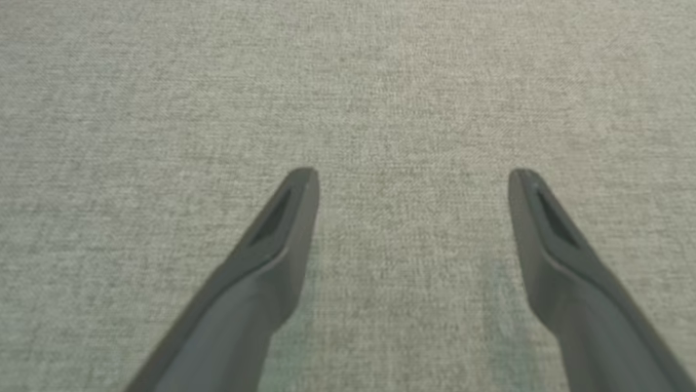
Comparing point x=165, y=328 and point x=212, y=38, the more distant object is point x=212, y=38.
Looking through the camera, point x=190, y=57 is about 0.17 m away.
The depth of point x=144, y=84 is 0.16 m.
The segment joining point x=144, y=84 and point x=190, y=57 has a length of 0.02 m.
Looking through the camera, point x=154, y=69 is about 0.16 m away.
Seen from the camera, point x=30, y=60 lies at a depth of 0.17 m.
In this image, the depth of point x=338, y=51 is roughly 0.17 m.
